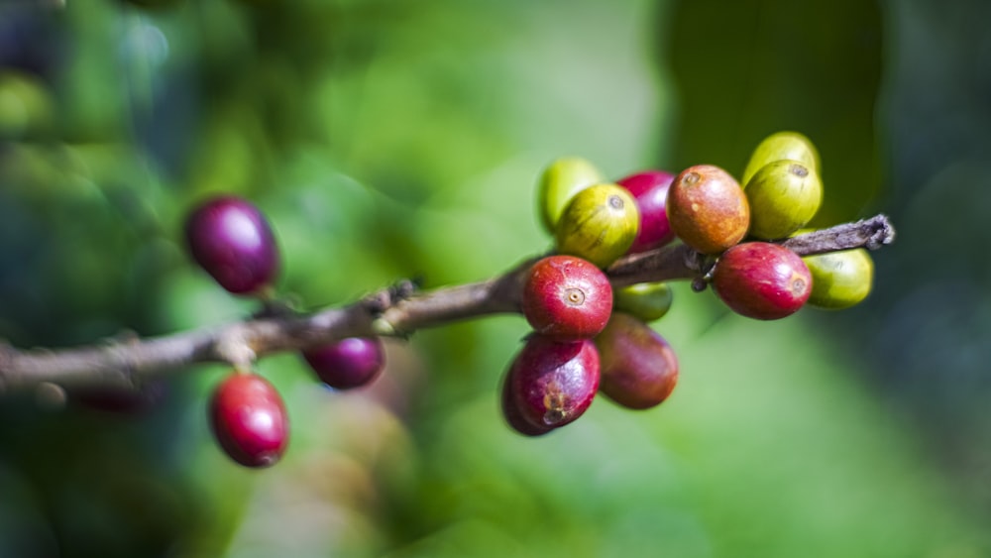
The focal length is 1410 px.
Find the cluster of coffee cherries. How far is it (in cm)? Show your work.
Position in the image: (647, 221)
Edge pixels: (504, 376), (820, 185)
Apparent size = sqrt((820 - 504)**2 + (376 - 185)**2) = 369 px
Physical size ~ 4.9 cm
Depth = focal length * physical size / apparent size = 1410 * 4.9 / 369 = 18.7 cm
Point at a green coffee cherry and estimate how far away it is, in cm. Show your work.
Position in the image: (599, 224)
Edge pixels: (560, 253), (632, 196)
Apparent size = sqrt((632 - 560)**2 + (253 - 196)**2) = 92 px
Physical size ~ 1.2 cm
Depth = focal length * physical size / apparent size = 1410 * 1.2 / 92 = 18.4 cm
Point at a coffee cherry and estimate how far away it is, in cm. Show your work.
Position in the image: (233, 245)
Edge pixels: (202, 204), (267, 287)
Apparent size = sqrt((267 - 202)**2 + (287 - 204)**2) = 105 px
Physical size ~ 1.7 cm
Depth = focal length * physical size / apparent size = 1410 * 1.7 / 105 = 22.8 cm
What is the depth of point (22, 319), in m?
0.300
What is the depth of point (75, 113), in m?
0.293
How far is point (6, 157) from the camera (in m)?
0.297
